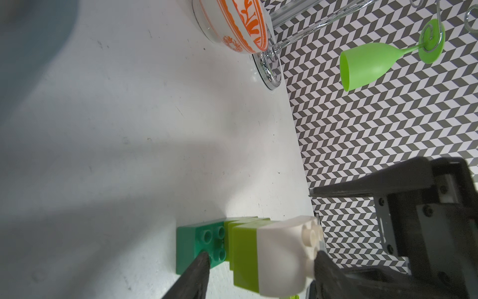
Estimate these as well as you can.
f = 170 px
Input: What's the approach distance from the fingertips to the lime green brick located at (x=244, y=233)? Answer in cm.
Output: 1.7
